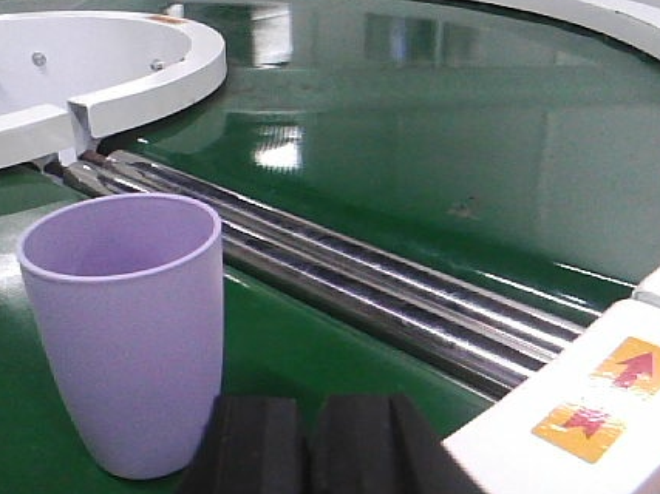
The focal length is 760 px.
**What distance is the lilac cup located at (125, 329) from the camera at in inches?**
10.6

**The spot at pixel (306, 258) and the spot at pixel (17, 482): which of them is farther from the lens?**
spot at pixel (306, 258)

**depth from camera for the spot at pixel (631, 175)
(Unit: inches)**
23.2

**What's the distance to the spot at pixel (510, 349) from the camera position in inches?**
15.7

**Compute the depth of the spot at pixel (540, 287) in camera coordinates. (Unit: inches)**
17.8

**What distance separates the spot at pixel (415, 323) from the camera in inches?**
16.7

**What is the depth value of the spot at pixel (65, 90) in inches?**
43.4

